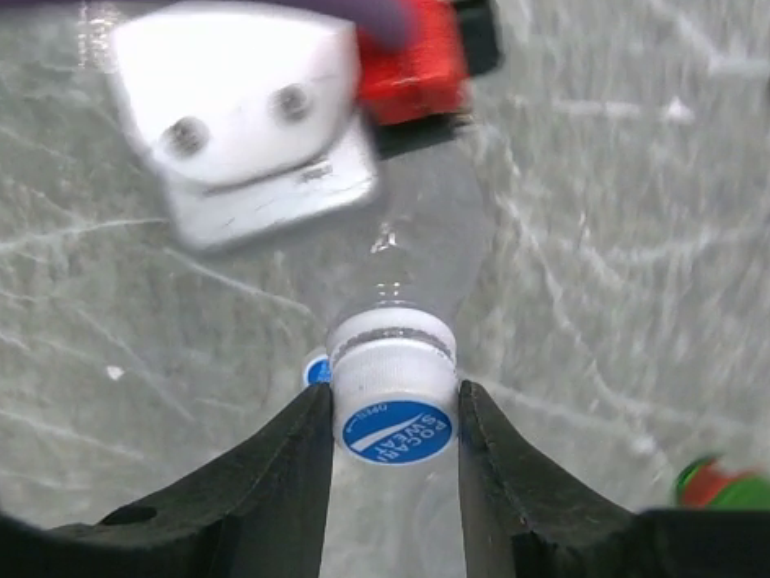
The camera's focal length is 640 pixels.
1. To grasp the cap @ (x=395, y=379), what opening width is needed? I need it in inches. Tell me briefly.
That'd be about 1.1 inches.
